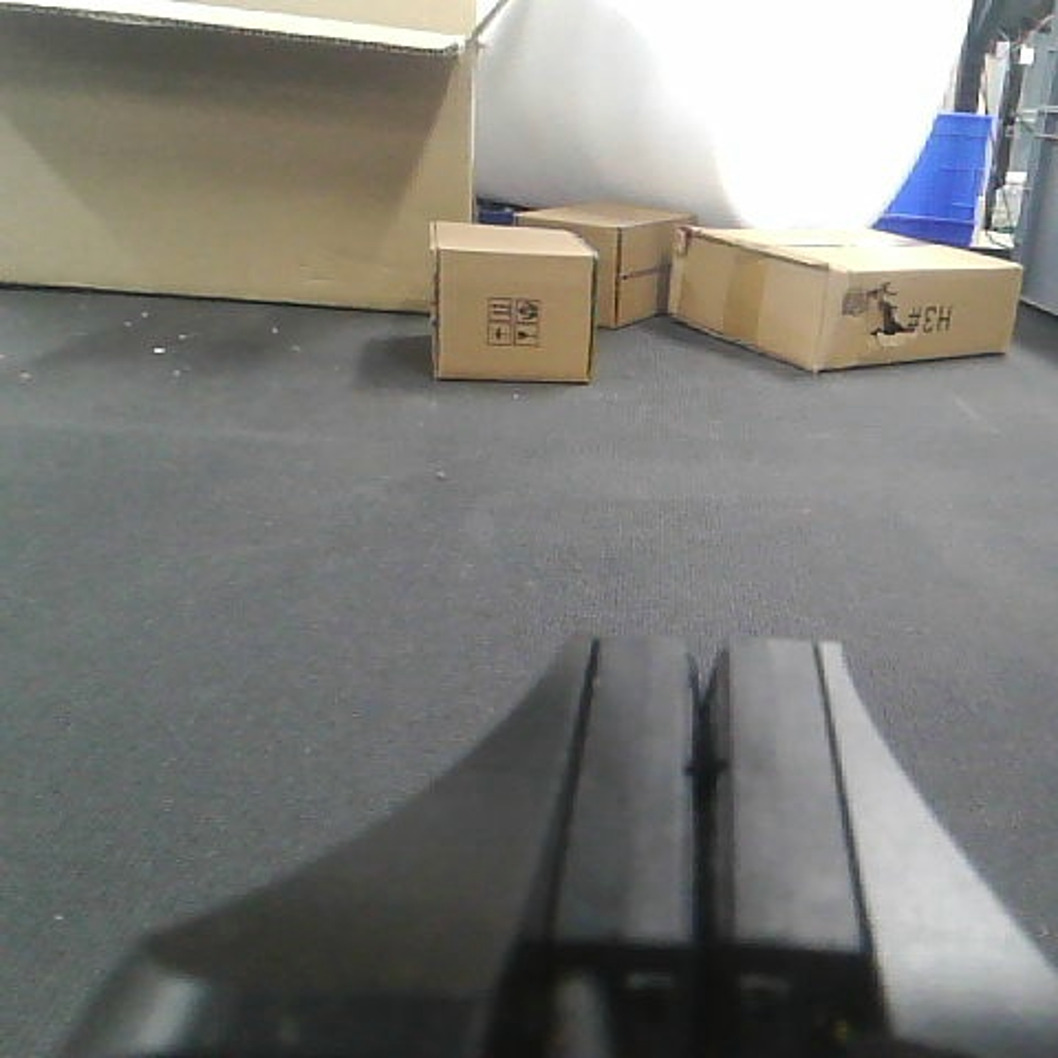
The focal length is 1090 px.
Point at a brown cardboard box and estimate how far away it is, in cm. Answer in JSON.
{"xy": [816, 298], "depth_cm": 89.2}
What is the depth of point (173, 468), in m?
0.581
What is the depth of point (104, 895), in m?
0.288
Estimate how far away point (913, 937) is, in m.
0.070
